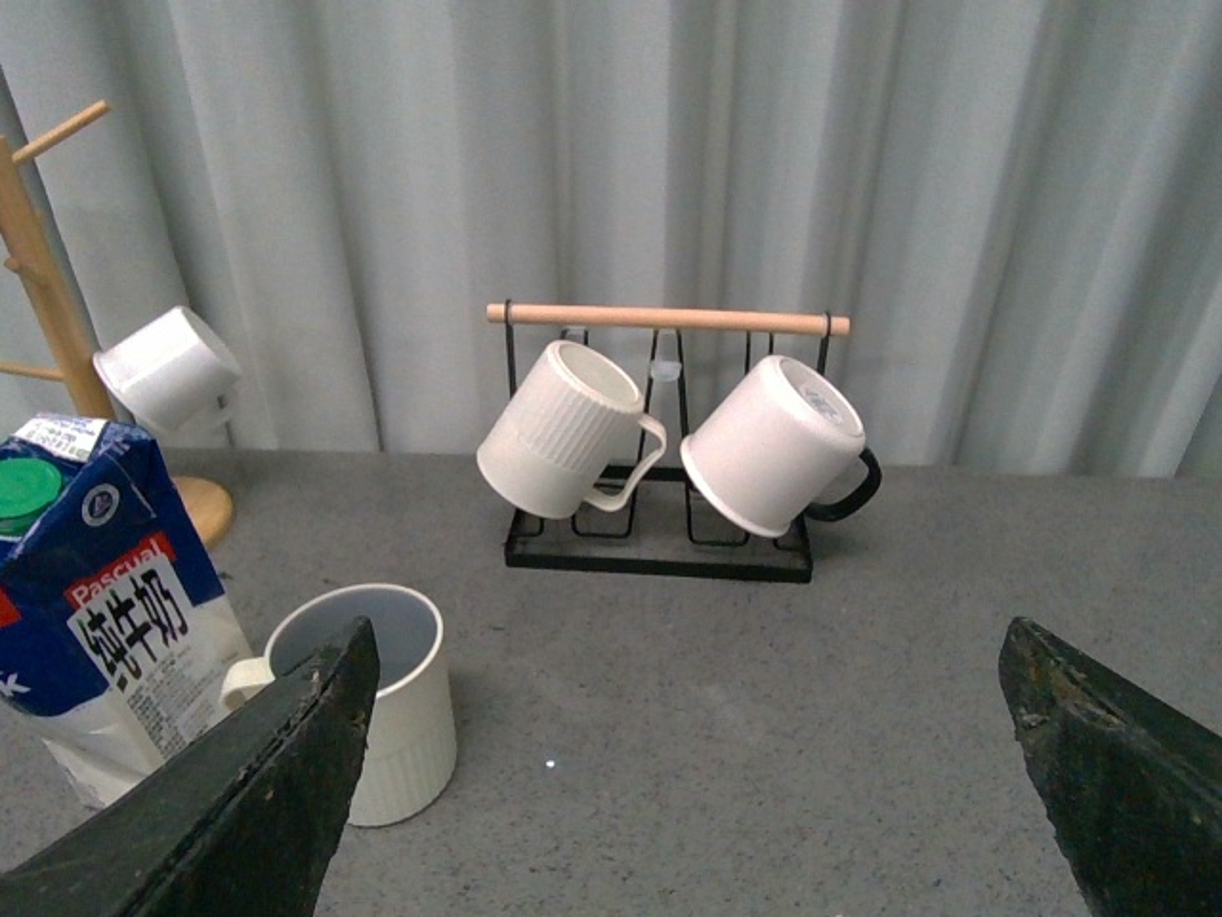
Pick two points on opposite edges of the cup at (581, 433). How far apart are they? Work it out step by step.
Actual size ≈ 11.3 cm
Endpoints: (529, 511), (623, 373)
Apparent size = √((623 - 529)² + (511 - 373)²) = 167 px
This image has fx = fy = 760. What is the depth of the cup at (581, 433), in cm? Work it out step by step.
Distance = focal length · actual size / apparent size = 760 · 11.3 / 167 = 51.4 cm
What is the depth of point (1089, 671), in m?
0.085
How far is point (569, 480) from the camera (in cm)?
50.5
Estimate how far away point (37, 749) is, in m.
0.421
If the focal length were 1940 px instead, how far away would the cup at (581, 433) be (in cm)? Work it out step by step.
Distance = focal length · actual size / apparent size = 1940 · 11.3 / 167 = 131.3 cm
